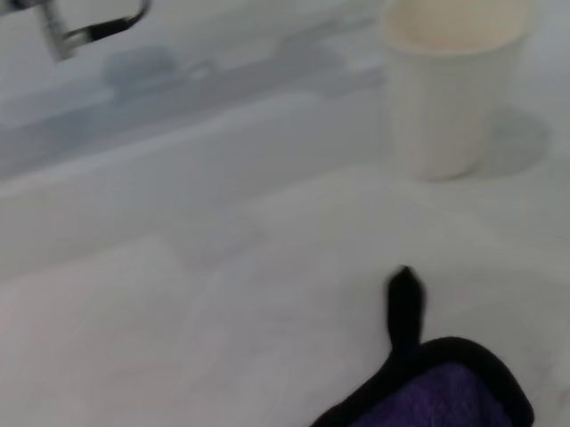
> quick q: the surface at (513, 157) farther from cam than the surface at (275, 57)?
No
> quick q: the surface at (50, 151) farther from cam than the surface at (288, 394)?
Yes
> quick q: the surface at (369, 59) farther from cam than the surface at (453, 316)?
Yes
